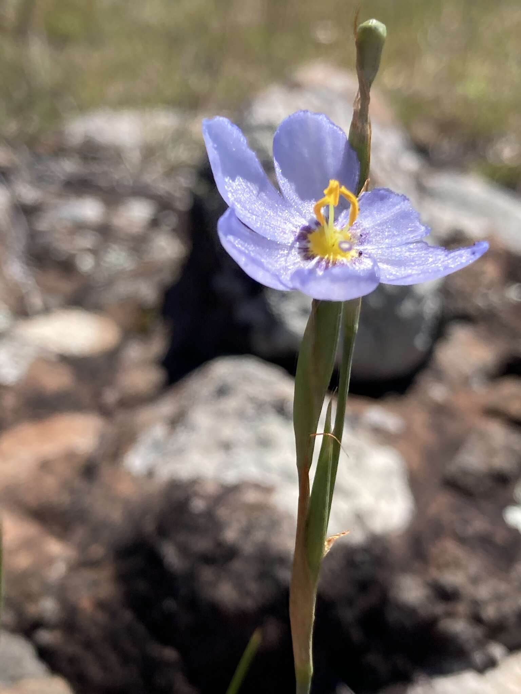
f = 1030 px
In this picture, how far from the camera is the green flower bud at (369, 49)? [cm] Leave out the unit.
11.9

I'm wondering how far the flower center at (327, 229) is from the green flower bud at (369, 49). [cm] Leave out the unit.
2.4

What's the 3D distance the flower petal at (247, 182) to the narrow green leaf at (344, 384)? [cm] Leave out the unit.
2.9

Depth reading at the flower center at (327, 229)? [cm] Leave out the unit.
13.3

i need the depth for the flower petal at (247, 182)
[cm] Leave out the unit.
13.0

